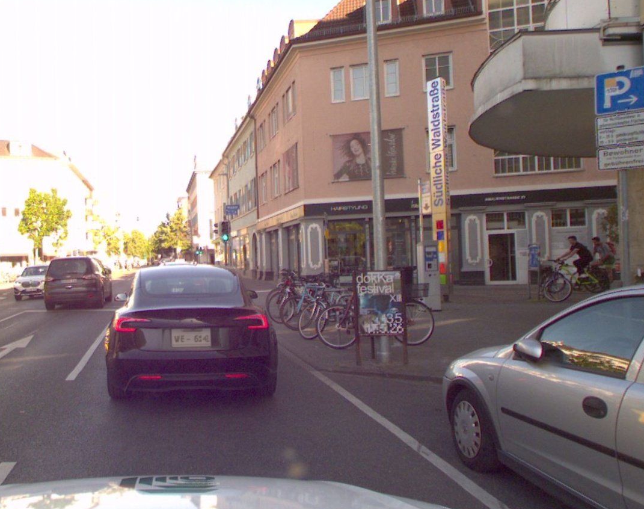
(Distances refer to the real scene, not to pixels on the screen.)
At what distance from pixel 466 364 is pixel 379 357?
3853 mm

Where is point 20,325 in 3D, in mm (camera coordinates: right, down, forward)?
(-7329, 1738, 12852)

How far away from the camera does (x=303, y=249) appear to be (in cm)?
2771

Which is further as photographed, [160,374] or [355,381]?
[355,381]

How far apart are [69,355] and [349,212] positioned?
64.3ft

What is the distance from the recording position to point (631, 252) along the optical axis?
39.4ft

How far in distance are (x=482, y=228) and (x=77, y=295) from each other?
17225 millimetres

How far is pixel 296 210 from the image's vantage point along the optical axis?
94.2ft

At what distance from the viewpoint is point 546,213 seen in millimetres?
26667

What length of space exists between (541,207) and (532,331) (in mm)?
23835

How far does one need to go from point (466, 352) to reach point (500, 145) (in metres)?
10.1

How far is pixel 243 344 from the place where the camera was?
5657mm

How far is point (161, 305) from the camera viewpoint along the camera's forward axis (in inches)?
217

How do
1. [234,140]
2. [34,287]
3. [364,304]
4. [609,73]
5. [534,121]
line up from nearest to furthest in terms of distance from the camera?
1. [609,73]
2. [364,304]
3. [534,121]
4. [34,287]
5. [234,140]

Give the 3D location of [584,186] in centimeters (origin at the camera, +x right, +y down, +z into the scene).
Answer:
(954, -260, 2646)

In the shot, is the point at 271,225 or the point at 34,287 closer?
the point at 34,287

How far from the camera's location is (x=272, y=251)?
37.1m

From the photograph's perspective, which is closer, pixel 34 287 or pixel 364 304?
pixel 364 304

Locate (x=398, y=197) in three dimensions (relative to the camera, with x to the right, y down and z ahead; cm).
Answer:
(288, -241, 2704)

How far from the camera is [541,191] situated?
26630mm

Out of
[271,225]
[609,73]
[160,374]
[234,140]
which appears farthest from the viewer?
[234,140]

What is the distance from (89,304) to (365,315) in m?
11.1

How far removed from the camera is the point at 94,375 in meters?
7.14
